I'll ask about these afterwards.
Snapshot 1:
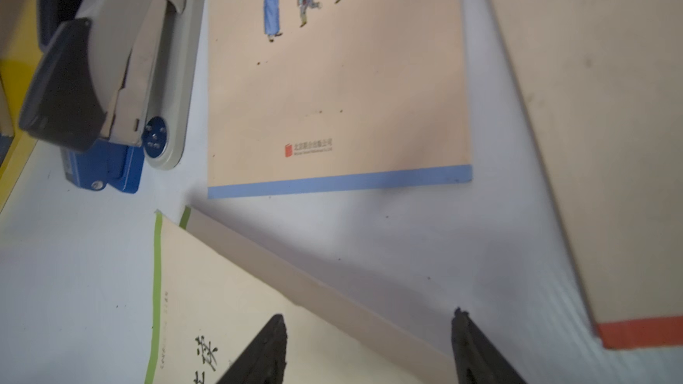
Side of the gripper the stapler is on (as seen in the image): left
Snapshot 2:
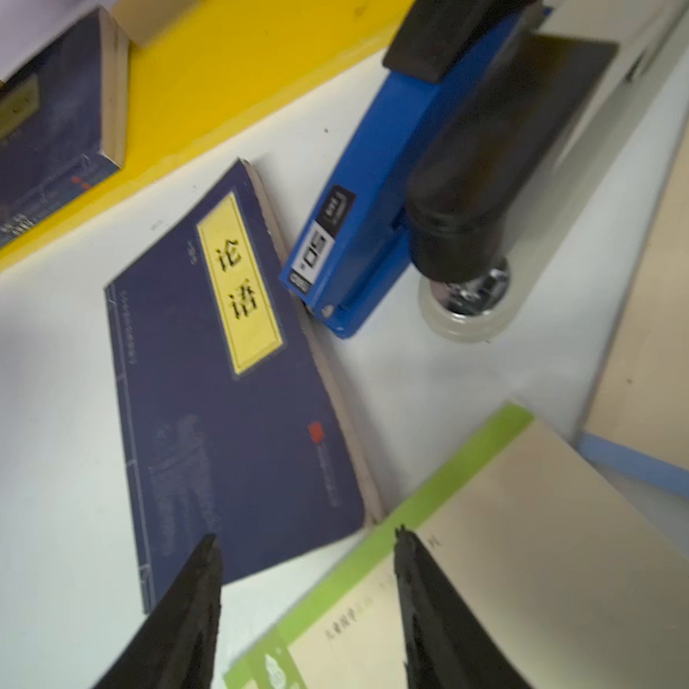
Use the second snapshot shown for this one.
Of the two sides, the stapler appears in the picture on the right.
